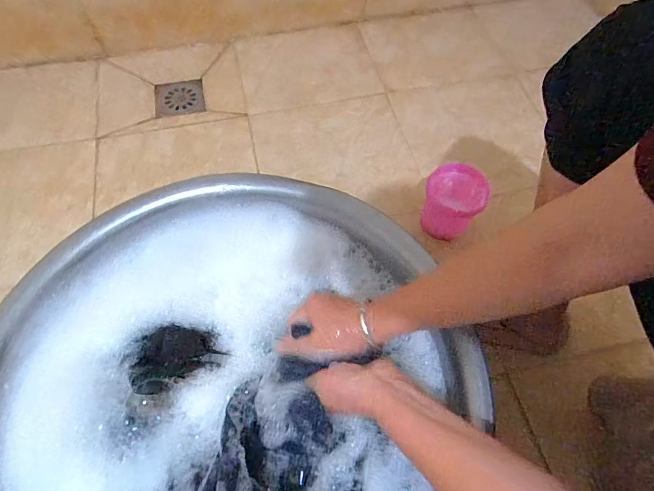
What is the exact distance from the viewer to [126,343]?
19.04 inches

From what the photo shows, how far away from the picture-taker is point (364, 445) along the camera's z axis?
44.1 centimetres

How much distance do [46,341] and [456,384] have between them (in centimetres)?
47.6

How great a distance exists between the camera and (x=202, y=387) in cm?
46.2

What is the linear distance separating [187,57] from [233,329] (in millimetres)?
751

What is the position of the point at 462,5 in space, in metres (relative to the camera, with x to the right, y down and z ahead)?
(0.348, -0.616, 1.020)

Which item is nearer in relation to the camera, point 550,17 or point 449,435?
point 449,435

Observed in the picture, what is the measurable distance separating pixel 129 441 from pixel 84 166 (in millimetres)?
558

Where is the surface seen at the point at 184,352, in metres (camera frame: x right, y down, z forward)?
(-0.172, 0.129, 0.482)

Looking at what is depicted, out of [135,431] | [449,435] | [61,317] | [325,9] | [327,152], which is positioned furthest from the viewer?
[325,9]

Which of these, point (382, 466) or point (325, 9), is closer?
point (382, 466)

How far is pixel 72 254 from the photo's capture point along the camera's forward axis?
0.503 meters

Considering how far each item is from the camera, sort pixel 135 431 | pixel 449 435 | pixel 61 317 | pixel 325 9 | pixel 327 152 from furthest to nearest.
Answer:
pixel 325 9
pixel 327 152
pixel 61 317
pixel 135 431
pixel 449 435

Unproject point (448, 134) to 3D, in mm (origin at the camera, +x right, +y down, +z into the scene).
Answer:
(246, -225, 810)

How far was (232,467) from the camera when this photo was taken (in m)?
0.365

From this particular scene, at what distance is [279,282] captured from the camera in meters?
0.532

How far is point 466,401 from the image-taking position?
17.48 inches

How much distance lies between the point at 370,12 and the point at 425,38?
0.147m

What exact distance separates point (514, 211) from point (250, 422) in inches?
21.15

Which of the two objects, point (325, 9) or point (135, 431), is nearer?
point (135, 431)

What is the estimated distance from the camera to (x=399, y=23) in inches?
38.48

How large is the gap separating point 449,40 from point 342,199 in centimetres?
62.2

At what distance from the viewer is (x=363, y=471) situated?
17.00 inches
